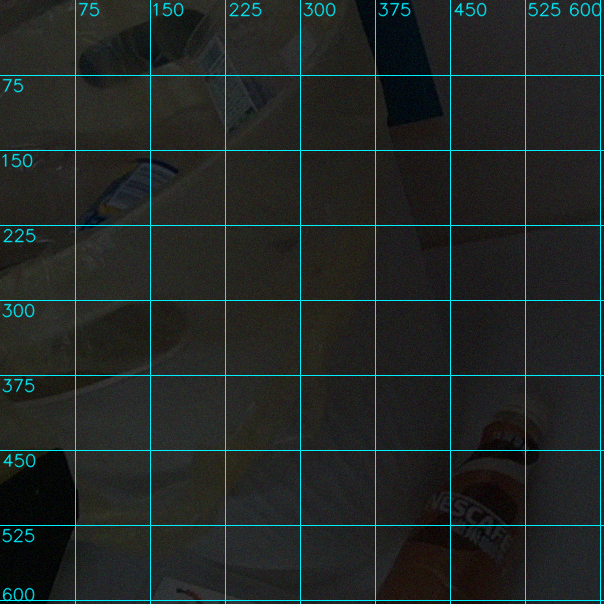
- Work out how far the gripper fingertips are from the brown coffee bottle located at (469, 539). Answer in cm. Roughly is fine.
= 27
